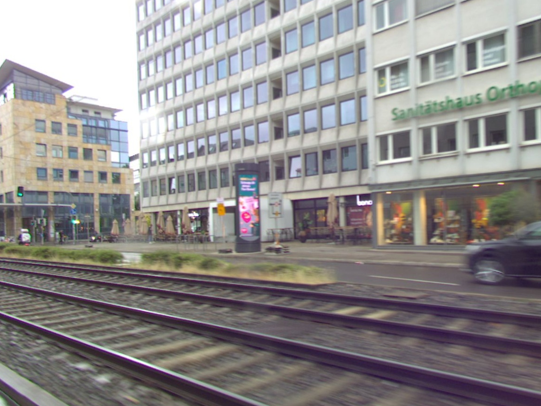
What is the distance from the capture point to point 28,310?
391 inches

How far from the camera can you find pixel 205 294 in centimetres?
1122

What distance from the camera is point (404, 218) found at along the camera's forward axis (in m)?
22.4

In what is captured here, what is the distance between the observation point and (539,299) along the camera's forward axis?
8416 millimetres

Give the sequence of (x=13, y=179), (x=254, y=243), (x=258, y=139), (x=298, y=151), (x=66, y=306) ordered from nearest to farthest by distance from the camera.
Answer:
(x=66, y=306) < (x=254, y=243) < (x=298, y=151) < (x=258, y=139) < (x=13, y=179)

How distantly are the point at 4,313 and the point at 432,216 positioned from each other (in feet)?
69.9

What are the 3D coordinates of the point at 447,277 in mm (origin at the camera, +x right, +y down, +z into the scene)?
(5114, 2103, 12936)

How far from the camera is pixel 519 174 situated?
17766 millimetres

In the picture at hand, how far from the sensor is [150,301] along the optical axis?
1031 centimetres

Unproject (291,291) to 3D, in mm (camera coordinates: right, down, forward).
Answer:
(512, 1959, 10639)

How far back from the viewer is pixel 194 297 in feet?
31.9

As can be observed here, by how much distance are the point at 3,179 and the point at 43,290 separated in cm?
6737

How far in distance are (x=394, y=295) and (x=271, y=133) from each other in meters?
31.8

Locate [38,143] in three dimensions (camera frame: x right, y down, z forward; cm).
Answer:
(-3236, -810, 7096)

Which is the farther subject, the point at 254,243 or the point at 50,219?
the point at 50,219

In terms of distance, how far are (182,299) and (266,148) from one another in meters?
31.2

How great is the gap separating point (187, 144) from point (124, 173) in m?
32.5

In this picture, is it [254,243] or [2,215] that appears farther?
[2,215]

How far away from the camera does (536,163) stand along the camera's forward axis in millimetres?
17485

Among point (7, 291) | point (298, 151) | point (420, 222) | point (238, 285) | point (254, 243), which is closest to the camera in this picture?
point (238, 285)

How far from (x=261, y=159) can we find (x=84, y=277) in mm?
25615

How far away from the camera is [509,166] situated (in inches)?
718
